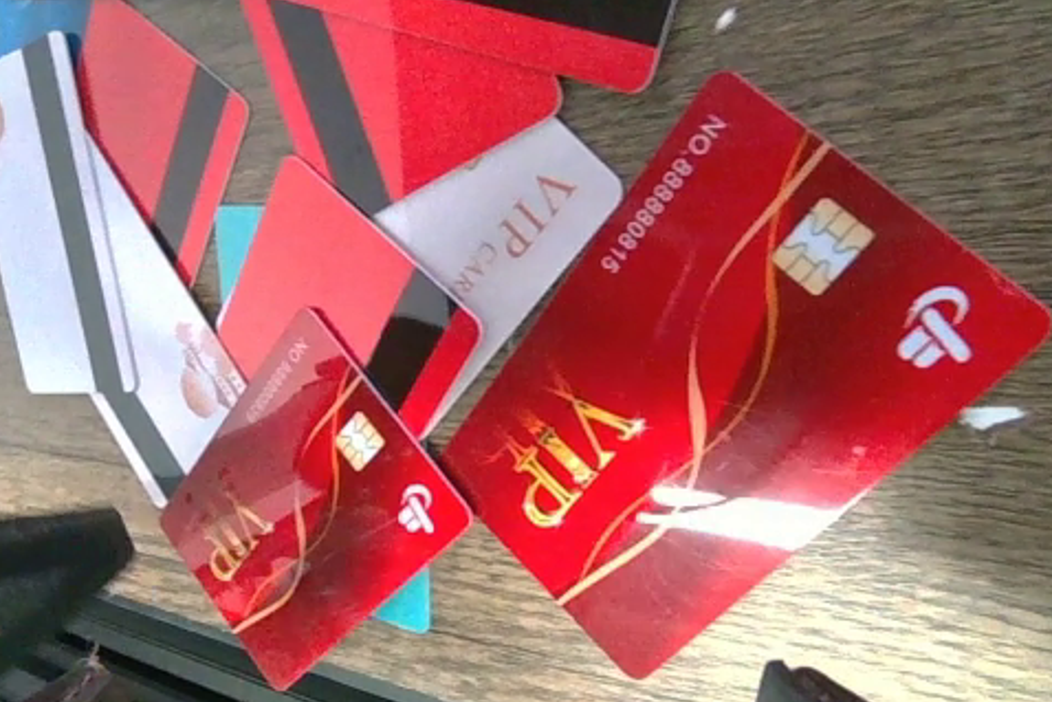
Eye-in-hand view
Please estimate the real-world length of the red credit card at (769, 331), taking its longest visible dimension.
8.4 cm.
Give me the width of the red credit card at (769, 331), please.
5.3 cm.
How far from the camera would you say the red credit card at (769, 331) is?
12.1 cm.
